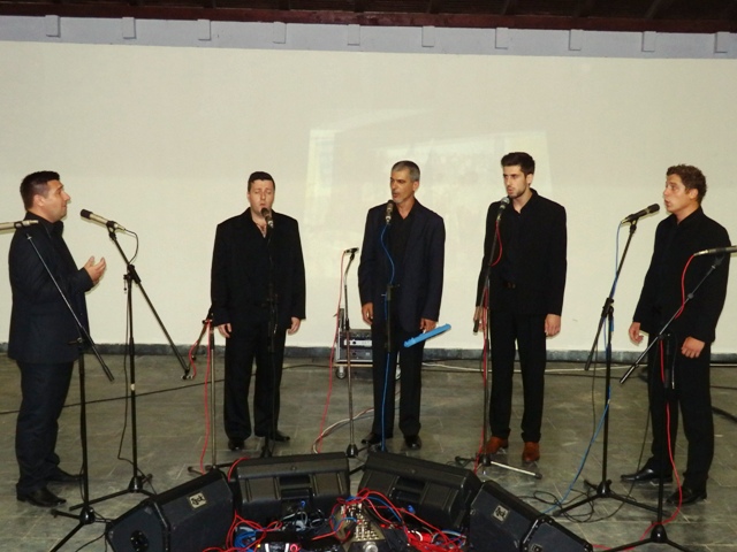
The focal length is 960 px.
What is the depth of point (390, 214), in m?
5.655
